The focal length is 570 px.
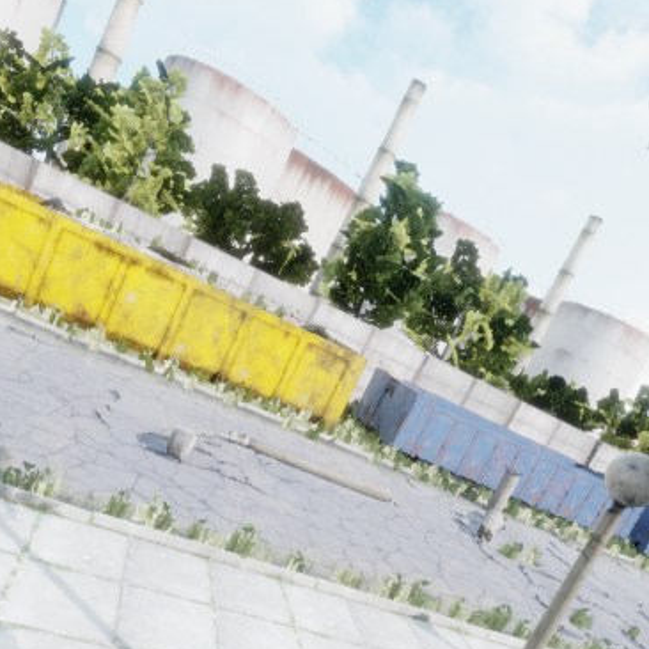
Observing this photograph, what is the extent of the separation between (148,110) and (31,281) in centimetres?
1137

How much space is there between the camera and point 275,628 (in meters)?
5.93

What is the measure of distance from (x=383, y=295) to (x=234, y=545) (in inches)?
902

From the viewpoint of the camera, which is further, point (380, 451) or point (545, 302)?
point (545, 302)

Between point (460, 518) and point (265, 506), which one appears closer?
point (265, 506)

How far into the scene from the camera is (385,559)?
9.43 m

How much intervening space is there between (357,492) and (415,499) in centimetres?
264

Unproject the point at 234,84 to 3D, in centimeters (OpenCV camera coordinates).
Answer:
(-740, -1949, 5158)

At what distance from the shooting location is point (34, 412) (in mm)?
8953

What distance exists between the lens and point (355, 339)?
84.5 ft

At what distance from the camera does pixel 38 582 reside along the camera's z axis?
5.03 meters

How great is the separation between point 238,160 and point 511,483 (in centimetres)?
4240

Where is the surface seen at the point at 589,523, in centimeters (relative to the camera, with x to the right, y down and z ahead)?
(1077, 812, 2176)

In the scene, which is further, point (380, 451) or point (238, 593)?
point (380, 451)

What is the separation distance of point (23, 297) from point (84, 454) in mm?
9016

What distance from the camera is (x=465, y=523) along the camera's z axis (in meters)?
14.1

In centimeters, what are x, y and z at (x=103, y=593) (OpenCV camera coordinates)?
(-218, 265, 528)

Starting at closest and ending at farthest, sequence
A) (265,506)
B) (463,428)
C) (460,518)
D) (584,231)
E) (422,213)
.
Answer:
(265,506), (460,518), (463,428), (422,213), (584,231)

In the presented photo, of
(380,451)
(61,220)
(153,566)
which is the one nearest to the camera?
(153,566)

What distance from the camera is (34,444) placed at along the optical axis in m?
7.84

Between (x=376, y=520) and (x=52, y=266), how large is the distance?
1093 centimetres

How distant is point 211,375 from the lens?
56.1ft

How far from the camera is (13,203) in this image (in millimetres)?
15315
